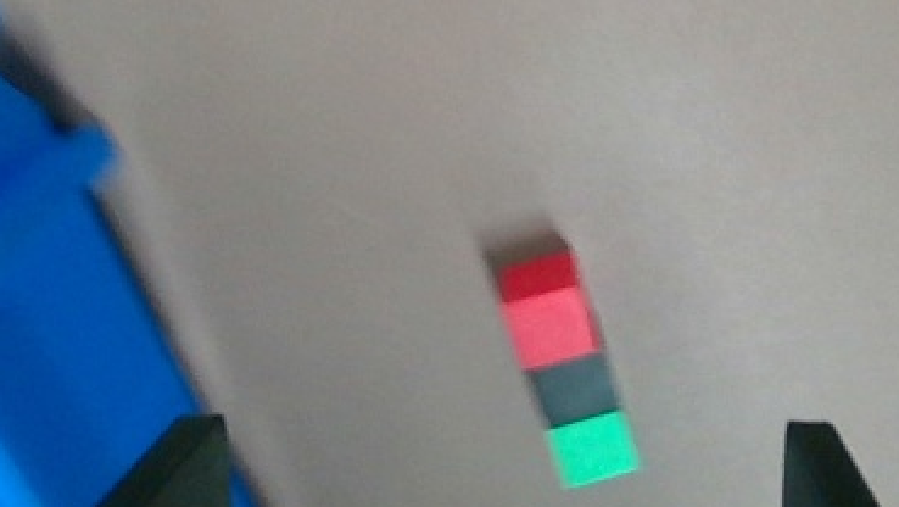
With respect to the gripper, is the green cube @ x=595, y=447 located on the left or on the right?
right
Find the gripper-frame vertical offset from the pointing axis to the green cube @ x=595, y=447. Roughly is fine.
121 millimeters down
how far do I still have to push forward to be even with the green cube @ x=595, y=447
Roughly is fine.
approx. 285 millimeters
